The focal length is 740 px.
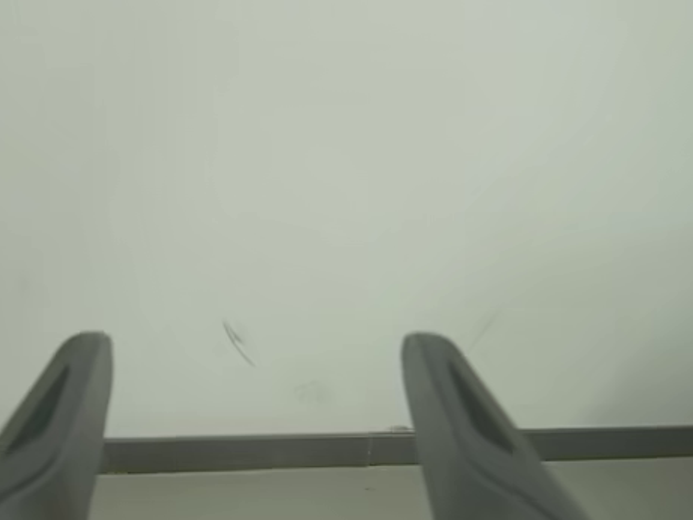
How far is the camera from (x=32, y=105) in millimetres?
599

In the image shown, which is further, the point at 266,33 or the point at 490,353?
the point at 490,353

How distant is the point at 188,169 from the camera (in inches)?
25.53

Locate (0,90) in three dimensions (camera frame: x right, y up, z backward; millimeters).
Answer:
(-290, 142, -589)

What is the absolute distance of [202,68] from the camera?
610 millimetres

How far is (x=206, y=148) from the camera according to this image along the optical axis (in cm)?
64.3

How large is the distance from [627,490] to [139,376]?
555 mm

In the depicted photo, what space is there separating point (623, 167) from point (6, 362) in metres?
0.630

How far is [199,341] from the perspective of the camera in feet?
2.412

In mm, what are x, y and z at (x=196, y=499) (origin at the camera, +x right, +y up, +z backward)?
(-159, -255, -771)

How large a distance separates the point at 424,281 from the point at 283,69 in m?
0.256

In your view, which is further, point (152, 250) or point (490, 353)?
point (490, 353)

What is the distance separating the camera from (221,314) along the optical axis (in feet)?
2.377

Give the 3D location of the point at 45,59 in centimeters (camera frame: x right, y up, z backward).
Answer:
(-24.9, 16.7, -58.4)

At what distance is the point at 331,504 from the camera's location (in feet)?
2.578

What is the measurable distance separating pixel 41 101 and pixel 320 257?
0.292 m

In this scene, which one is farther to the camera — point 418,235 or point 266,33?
point 418,235

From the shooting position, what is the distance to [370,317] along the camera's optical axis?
0.756 metres

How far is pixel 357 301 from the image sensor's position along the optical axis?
0.744m

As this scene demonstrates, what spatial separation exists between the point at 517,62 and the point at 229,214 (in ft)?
0.947

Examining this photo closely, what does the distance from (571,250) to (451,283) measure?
123mm
